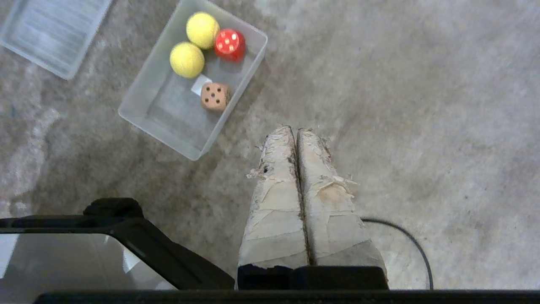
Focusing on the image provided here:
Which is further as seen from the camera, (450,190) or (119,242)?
(450,190)

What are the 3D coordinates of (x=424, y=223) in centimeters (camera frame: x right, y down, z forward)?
(32.5, 14.6, 56.3)

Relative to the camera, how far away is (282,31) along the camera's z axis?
565 millimetres

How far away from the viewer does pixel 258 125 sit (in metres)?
0.570

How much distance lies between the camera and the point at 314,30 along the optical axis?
562mm

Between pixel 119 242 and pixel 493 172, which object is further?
pixel 493 172

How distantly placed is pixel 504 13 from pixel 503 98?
0.171 metres

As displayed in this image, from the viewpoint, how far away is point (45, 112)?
1.949 ft

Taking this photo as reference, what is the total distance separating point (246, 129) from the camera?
571 mm

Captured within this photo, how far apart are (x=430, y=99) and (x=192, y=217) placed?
557mm

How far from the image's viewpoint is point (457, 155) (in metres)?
0.558

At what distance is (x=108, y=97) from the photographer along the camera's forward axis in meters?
0.586

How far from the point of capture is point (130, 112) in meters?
0.530

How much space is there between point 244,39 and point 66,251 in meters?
0.446

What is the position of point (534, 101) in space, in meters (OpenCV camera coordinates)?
(0.546, -0.106, 0.552)

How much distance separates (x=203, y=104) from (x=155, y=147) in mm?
151
